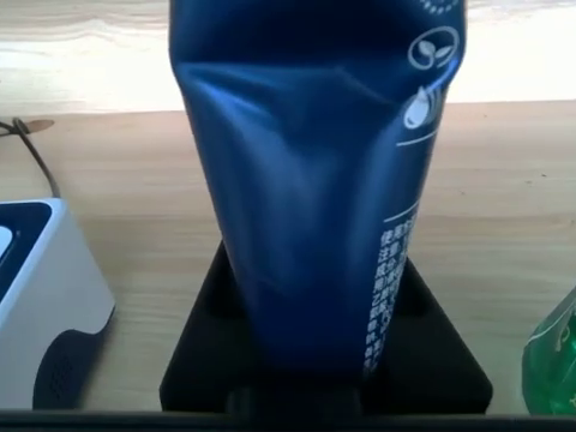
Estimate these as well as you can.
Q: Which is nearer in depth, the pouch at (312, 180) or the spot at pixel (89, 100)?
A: pouch at (312, 180)
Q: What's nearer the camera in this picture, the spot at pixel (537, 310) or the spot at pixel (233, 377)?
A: spot at pixel (233, 377)
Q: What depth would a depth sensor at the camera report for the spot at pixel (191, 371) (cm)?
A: 7.0
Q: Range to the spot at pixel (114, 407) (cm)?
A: 15.6
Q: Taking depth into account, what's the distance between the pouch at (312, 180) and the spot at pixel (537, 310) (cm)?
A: 18.8
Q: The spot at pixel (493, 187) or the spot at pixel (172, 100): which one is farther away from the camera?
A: spot at pixel (172, 100)
